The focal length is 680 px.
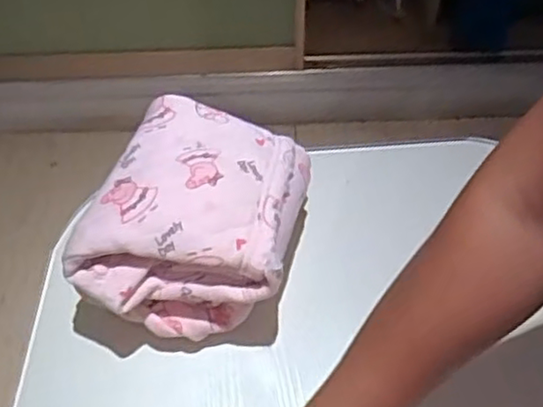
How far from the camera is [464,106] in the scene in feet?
4.774

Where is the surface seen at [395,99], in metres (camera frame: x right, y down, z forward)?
(0.263, -0.222, 1.447)

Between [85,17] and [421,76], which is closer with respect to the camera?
[85,17]

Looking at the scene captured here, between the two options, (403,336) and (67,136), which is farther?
(67,136)

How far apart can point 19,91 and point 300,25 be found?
59.1 centimetres

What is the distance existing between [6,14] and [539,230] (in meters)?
1.185

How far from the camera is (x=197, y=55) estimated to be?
4.582 feet

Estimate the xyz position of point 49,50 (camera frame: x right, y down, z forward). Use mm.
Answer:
(-445, -307, 1374)

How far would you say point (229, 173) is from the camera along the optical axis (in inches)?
21.80

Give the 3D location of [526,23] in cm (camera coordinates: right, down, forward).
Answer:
(52.9, -37.4, 141.4)

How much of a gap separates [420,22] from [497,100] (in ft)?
0.766

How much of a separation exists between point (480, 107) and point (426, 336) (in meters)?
1.165

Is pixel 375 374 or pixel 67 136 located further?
pixel 67 136

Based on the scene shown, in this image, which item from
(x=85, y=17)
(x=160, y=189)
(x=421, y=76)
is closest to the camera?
(x=160, y=189)

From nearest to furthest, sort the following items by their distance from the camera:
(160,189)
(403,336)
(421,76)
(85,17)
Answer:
(403,336)
(160,189)
(85,17)
(421,76)

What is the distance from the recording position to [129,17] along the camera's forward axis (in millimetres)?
1325

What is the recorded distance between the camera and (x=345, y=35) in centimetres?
146.3

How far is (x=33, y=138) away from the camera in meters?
1.453

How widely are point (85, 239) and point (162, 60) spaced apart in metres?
0.929

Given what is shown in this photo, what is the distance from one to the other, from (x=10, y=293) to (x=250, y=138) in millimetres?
876

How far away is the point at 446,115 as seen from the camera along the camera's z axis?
1.463 m

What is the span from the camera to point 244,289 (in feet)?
1.764

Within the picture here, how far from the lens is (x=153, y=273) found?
0.539 meters
